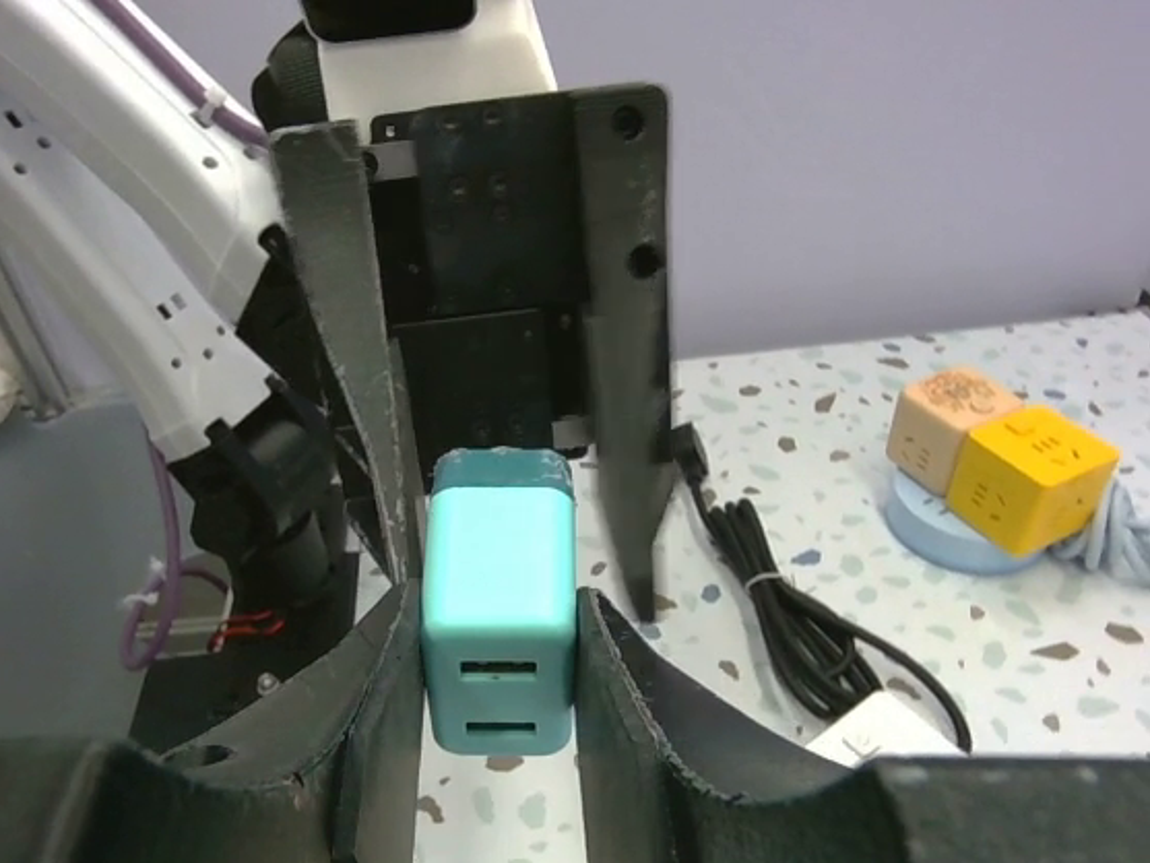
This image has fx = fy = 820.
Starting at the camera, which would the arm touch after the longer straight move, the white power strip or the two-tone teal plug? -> the white power strip
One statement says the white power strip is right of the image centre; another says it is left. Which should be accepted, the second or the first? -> the first
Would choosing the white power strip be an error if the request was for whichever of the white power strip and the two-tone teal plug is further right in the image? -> no
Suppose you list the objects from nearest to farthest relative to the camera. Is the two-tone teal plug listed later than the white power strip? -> no
